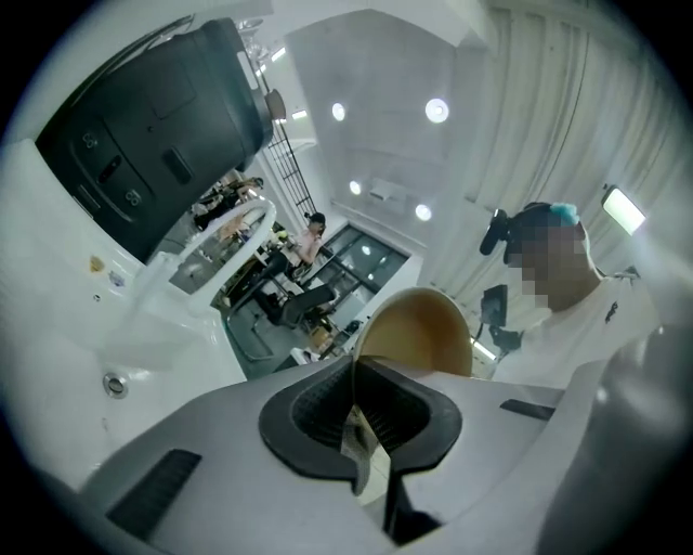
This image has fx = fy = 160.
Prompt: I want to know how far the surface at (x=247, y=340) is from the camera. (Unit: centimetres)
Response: 145.1 cm

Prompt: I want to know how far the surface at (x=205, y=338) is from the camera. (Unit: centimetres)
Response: 33.9 cm

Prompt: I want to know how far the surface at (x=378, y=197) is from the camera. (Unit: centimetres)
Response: 447.8 cm

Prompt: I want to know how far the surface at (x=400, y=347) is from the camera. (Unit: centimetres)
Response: 13.6 cm

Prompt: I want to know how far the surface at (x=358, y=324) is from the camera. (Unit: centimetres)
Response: 375.0 cm

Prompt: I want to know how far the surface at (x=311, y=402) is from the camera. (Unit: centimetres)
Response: 6.5 cm

